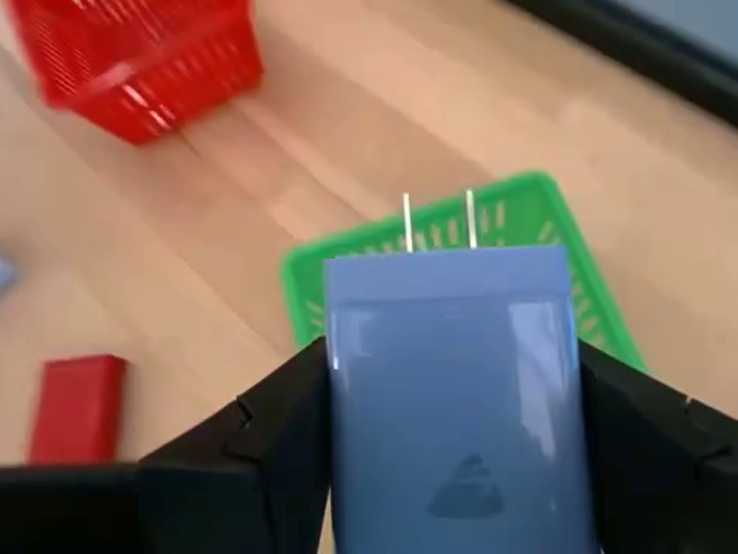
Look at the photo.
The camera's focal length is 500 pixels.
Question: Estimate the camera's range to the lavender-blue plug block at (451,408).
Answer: Close to 3.2 in.

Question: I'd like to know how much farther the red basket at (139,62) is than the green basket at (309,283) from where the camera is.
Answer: Depth difference is 2.3 in.

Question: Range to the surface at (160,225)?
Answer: The camera is 11.3 in from the surface at (160,225).

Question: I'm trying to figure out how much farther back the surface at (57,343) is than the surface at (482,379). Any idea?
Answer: The surface at (57,343) is farther by 7.5 in.

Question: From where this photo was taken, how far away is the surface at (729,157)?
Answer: The depth is 9.4 in.

